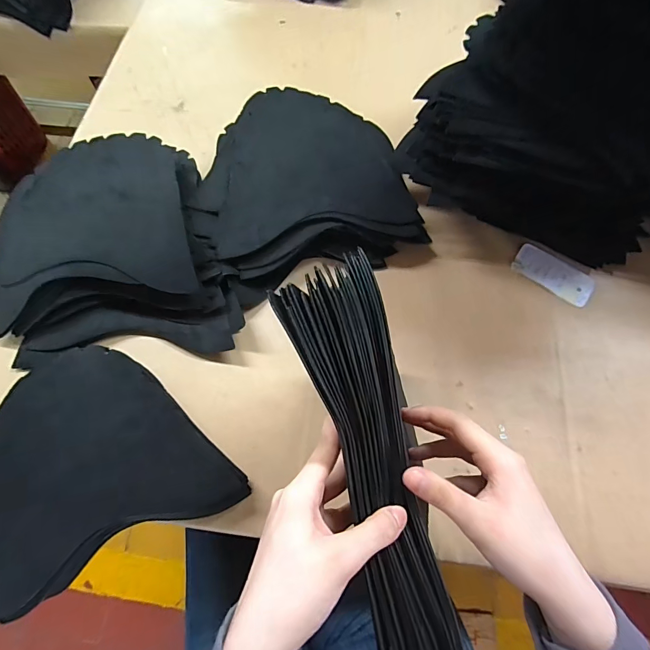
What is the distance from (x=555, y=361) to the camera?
47.3 centimetres

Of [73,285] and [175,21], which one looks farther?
[175,21]

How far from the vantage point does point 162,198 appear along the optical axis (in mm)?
470

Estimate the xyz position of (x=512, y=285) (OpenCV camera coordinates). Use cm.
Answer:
(24.9, -5.3, 51.2)

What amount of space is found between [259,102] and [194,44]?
28.6cm

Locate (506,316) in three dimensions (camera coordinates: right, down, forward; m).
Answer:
(0.235, -0.012, 0.499)

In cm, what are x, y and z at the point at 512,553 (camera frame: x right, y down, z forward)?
(11.5, 14.0, 23.9)

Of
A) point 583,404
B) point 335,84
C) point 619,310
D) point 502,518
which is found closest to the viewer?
point 502,518

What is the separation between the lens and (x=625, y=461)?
0.427 m

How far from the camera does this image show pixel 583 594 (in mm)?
242

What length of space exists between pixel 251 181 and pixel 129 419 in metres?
0.326

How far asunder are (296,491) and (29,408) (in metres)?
0.325

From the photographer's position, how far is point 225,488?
1.295 ft

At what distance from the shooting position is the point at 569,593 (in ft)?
0.783

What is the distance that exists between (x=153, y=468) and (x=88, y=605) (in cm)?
95.3

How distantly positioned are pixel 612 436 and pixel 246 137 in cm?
57.7

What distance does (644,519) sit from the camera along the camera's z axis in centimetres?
40.7

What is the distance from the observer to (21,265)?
468 millimetres

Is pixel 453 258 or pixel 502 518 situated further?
pixel 453 258

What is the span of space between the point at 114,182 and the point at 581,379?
62.7 cm

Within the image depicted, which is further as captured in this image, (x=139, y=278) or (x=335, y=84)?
(x=335, y=84)

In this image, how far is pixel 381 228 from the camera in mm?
497

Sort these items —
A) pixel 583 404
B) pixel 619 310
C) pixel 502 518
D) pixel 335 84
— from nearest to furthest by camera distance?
pixel 502 518, pixel 583 404, pixel 619 310, pixel 335 84
